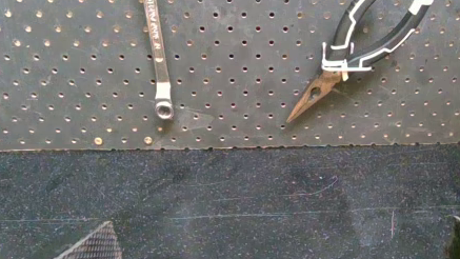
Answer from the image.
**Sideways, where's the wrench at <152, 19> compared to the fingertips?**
121 millimetres to the left, roughly.

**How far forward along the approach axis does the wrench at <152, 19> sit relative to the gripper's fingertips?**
It's 224 millimetres.

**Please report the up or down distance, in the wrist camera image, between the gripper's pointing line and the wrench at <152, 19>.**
15 millimetres up in the tool frame.

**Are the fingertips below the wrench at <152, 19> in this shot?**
Yes.

